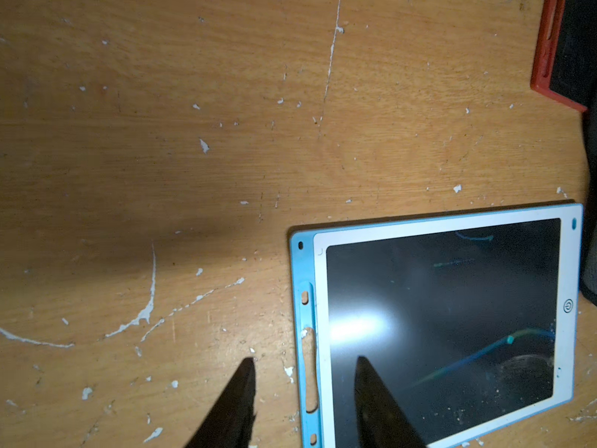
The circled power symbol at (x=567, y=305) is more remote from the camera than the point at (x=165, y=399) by 93 millimetres.
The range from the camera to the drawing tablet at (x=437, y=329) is 203 millimetres.
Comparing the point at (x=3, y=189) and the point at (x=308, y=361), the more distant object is the point at (x=308, y=361).
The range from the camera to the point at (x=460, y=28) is 191 millimetres.
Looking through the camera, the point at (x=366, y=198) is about 180 millimetres away.
